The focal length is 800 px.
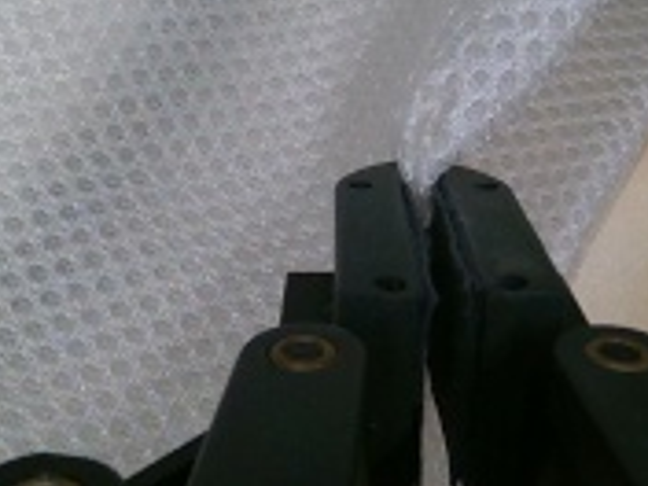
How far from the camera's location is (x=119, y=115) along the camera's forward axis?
141 millimetres

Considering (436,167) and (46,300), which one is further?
(46,300)

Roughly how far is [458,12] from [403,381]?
2.09 inches

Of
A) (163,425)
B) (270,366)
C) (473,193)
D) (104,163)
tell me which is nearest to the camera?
(270,366)

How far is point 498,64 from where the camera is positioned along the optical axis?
10.1 centimetres

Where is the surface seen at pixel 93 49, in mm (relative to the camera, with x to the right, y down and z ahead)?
(-40, -34, 142)

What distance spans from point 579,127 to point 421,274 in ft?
0.20

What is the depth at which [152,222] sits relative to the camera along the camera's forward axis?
5.44 inches

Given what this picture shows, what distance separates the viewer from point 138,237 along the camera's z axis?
0.450 ft

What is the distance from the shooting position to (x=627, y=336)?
0.07m

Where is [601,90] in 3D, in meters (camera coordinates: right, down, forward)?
(0.049, -0.027, 0.138)

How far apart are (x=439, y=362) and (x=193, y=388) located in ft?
0.15

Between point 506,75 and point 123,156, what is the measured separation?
0.07 m

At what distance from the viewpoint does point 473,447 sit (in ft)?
0.27

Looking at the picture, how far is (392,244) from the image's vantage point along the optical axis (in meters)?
0.09

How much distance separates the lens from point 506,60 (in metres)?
0.10

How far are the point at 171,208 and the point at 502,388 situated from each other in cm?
7.7

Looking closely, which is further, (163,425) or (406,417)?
(163,425)

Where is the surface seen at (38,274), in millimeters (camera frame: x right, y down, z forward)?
(-47, 5, 133)

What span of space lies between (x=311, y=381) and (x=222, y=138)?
0.08m

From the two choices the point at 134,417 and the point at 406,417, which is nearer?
the point at 406,417

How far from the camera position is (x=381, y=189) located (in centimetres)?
10.3

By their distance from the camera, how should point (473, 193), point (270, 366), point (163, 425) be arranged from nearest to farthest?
point (270, 366)
point (473, 193)
point (163, 425)
